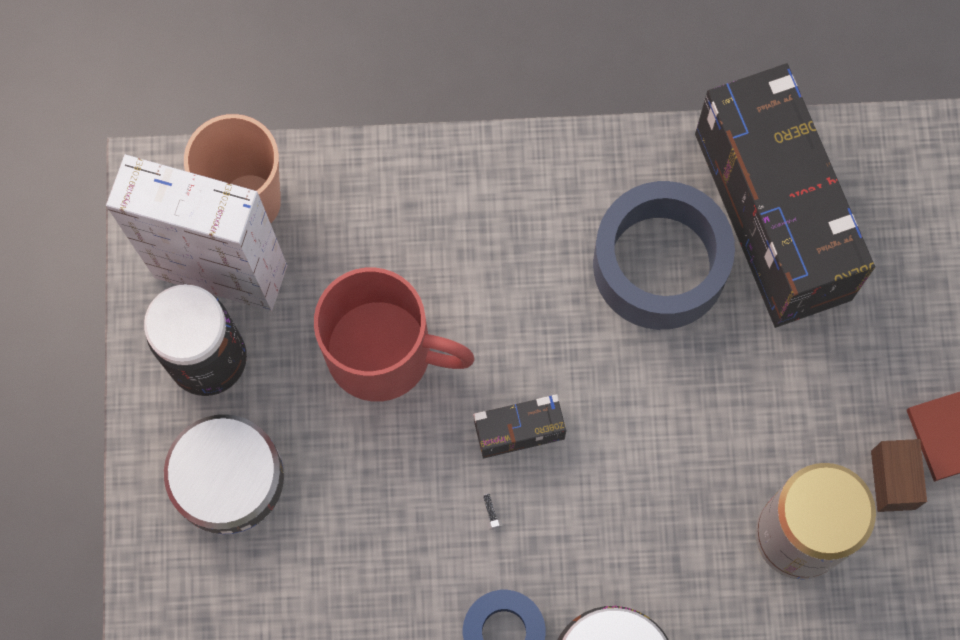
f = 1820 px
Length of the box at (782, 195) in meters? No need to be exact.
The longest visible dimension of the box at (782, 195) is 0.2 m.
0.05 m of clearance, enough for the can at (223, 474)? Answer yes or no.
No.
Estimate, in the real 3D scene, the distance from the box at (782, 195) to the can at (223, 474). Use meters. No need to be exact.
The Euclidean distance from the box at (782, 195) to the can at (223, 474) measures 0.5 m.
